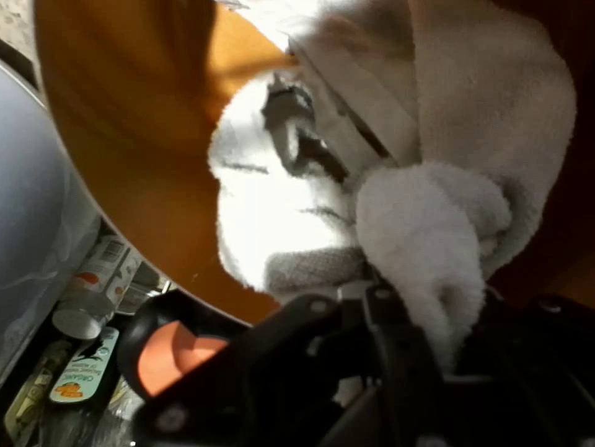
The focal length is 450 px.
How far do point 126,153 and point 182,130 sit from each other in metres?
0.048

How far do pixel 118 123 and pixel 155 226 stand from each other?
1.77 inches

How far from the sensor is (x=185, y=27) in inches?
9.00

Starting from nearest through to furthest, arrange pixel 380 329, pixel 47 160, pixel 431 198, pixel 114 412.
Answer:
pixel 380 329 → pixel 431 198 → pixel 47 160 → pixel 114 412

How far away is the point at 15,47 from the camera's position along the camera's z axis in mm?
340

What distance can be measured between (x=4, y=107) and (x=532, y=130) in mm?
315

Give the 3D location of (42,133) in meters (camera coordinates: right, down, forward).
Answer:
(-0.177, -0.062, 0.326)

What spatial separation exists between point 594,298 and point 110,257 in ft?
1.165

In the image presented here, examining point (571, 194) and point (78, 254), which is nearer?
point (571, 194)

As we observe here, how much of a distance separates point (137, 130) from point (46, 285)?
188 mm

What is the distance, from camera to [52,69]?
146 mm

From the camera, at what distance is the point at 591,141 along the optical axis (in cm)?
21.2

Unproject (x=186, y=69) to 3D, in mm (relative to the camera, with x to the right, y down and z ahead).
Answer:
(-57, -80, 240)

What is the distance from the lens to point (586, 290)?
193mm

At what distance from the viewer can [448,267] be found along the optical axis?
0.393ft

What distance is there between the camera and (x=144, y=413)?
0.280 feet

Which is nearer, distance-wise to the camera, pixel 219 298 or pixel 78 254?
pixel 219 298

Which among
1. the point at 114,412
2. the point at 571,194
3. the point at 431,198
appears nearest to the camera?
the point at 431,198

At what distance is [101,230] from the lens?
392mm

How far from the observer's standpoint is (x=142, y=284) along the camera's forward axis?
1.425 ft

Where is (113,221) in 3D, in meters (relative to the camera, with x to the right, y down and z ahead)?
(-0.071, -0.001, 0.179)

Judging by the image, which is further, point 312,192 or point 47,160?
point 47,160

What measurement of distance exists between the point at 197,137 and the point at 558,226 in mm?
190
